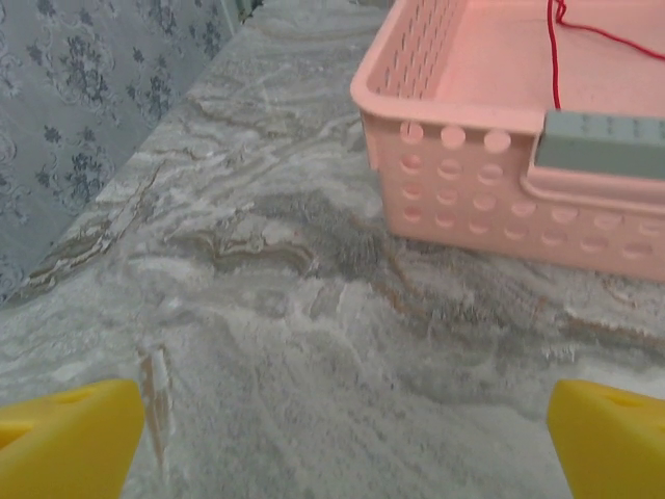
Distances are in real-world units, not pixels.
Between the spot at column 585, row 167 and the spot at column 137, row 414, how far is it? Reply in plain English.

Between the spot at column 137, row 414 and the spot at column 585, row 167, the distance is 13.9 centimeters.

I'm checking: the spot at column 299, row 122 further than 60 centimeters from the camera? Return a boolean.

false

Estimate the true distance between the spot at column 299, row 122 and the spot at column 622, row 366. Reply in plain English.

The estimated distance from the spot at column 622, row 366 to the spot at column 299, row 122 is 22.9 centimeters.

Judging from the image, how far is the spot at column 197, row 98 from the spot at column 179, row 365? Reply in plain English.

The distance separating the spot at column 197, row 98 and the spot at column 179, row 365 is roughly 22.7 centimeters.

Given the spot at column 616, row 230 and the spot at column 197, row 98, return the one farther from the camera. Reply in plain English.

Looking at the spot at column 616, row 230 and the spot at column 197, row 98, the one further back is the spot at column 197, row 98.

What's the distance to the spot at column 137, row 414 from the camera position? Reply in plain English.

The camera's distance to the spot at column 137, row 414 comes out to 9.4 centimeters.

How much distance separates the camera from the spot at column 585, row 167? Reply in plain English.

The distance from the camera to the spot at column 585, row 167 is 12.1 centimeters.

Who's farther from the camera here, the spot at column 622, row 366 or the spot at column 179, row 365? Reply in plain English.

Seen from the camera, of the spot at column 622, row 366 and the spot at column 179, row 365 the further one is the spot at column 179, row 365.

